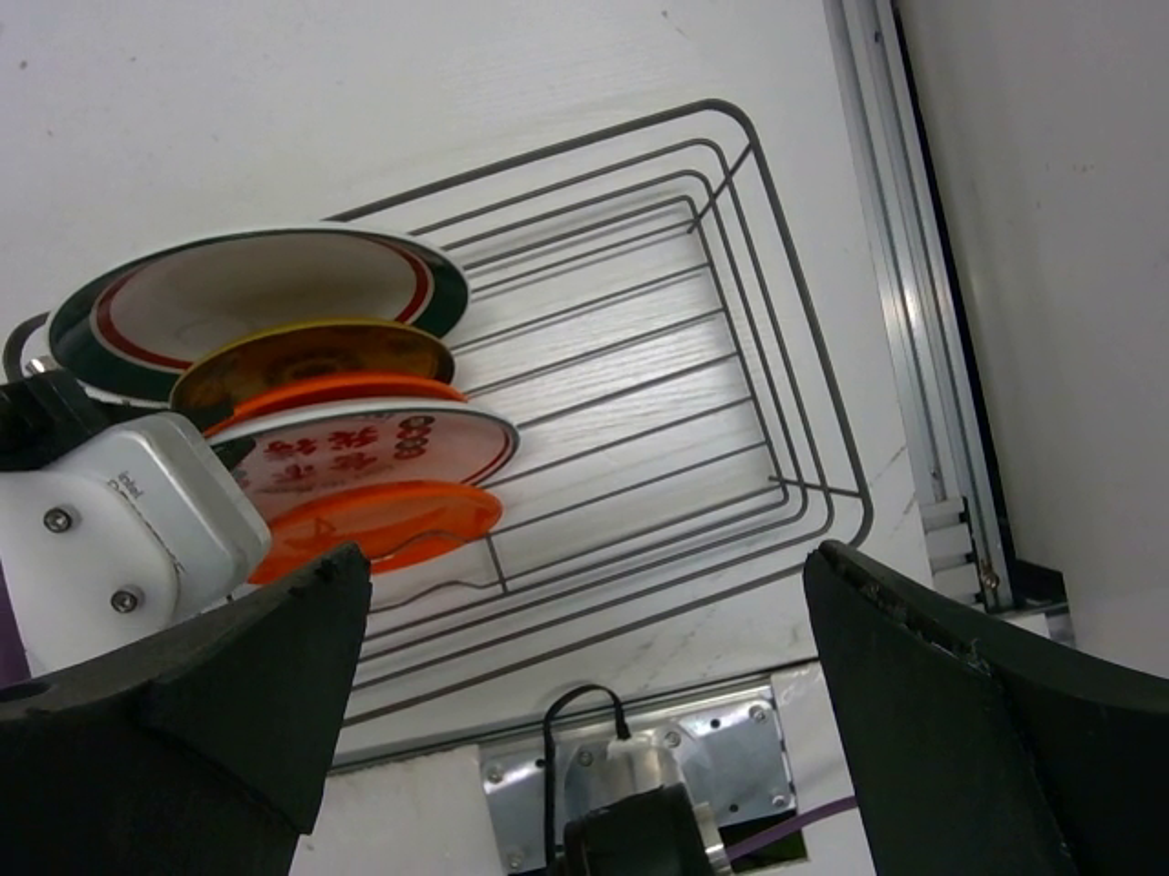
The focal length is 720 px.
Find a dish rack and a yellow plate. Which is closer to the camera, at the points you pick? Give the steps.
Dish rack: at (640, 327), depth ~ 47.7 cm
Yellow plate: at (265, 360), depth ~ 36.1 cm
Depths: 36.1 < 47.7
Closer: yellow plate
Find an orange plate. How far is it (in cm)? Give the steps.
Location: (358, 384)
Edge pixels: (235, 410), (441, 382)
Size in pixels = sqrt((441 - 235)**2 + (410 - 382)**2) = 208 px
Real size ~ 9.8 cm
Distance = focal length * real size / size in pixels = 720 * 9.8 / 208 = 33.9 cm
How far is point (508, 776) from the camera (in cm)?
47.1
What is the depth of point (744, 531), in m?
0.48
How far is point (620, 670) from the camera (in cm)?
48.3
